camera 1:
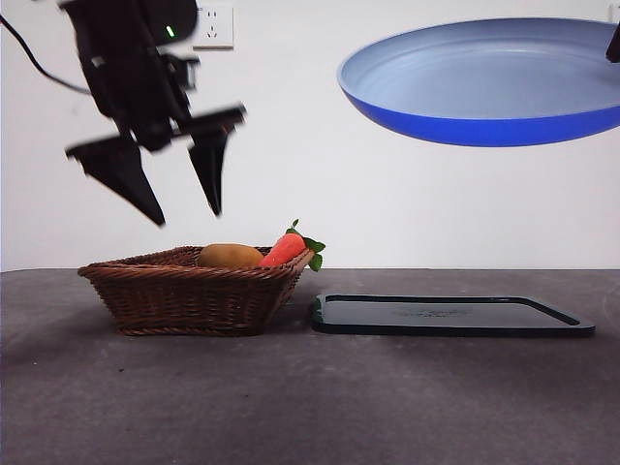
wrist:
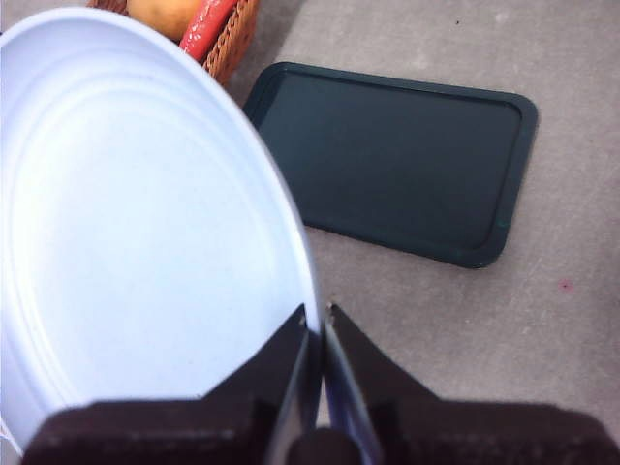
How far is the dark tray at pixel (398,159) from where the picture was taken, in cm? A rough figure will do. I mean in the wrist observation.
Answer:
39 cm
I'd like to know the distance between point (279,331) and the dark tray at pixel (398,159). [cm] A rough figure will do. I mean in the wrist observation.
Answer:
30 cm
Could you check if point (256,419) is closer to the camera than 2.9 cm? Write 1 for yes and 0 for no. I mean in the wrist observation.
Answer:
0
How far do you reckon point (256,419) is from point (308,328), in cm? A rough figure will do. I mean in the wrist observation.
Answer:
5 cm
